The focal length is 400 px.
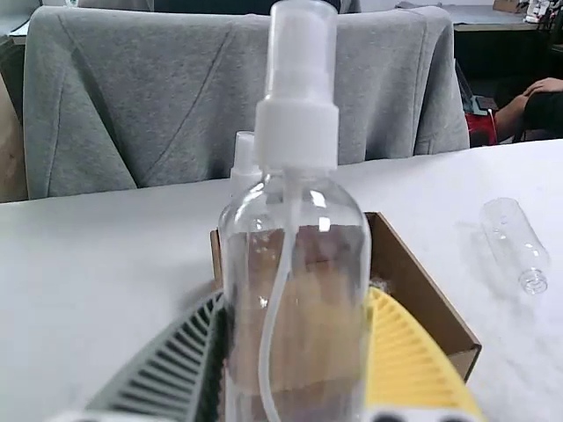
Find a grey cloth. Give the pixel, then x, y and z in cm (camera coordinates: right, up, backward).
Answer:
(132, 105), at (-16.6, 11.7, -44.0)

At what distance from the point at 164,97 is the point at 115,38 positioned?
0.073 m

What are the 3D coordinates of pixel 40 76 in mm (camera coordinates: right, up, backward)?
(-248, 139, -407)

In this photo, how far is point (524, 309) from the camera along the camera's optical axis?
32.7cm

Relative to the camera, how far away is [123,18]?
1.264ft

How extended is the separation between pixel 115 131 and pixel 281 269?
0.422 metres

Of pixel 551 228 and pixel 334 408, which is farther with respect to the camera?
pixel 551 228

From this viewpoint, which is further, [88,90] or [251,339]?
[88,90]

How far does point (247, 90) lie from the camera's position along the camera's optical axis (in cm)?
45.4

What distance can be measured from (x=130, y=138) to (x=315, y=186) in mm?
418

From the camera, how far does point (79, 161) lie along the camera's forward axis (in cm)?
46.1

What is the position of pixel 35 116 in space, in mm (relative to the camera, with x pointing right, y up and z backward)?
(-269, 104, -434)

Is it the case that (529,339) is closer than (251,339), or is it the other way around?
(251,339)

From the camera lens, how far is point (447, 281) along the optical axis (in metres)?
0.356

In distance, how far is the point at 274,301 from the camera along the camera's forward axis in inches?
3.89

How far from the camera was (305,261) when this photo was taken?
0.318 feet

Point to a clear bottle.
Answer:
(295, 264)

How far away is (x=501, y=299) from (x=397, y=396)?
1.003 ft

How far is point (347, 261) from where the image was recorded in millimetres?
101

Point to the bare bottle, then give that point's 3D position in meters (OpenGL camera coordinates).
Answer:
(516, 243), at (0.229, -0.031, -0.390)
